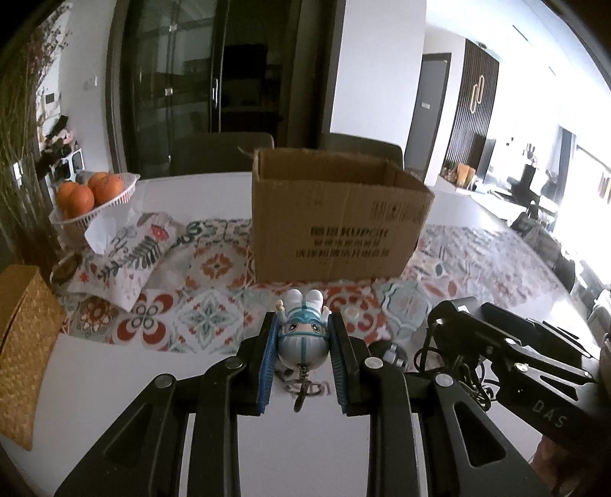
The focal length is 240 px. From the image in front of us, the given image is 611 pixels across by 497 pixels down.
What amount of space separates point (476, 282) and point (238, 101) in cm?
166.0

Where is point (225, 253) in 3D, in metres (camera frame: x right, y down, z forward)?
(-0.127, -0.011, 0.369)

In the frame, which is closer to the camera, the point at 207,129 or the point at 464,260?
the point at 464,260

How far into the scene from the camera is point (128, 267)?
0.830 feet

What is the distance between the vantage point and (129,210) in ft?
0.88

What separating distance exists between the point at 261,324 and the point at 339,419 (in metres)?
0.14

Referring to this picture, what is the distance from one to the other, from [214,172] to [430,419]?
0.80 m

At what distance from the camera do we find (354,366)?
0.08m

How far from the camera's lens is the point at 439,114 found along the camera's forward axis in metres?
2.20

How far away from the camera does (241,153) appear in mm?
690

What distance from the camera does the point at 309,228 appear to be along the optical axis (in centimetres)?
27.2

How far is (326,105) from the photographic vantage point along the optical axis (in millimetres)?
1241

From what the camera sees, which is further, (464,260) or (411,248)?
(464,260)

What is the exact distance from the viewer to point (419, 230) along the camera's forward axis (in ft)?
0.98

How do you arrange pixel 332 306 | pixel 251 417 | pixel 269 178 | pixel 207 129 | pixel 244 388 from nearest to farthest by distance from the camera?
pixel 244 388
pixel 251 417
pixel 332 306
pixel 269 178
pixel 207 129

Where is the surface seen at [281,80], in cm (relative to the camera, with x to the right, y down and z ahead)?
(-14.6, -124.1, 127.6)

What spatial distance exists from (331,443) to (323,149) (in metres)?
0.91
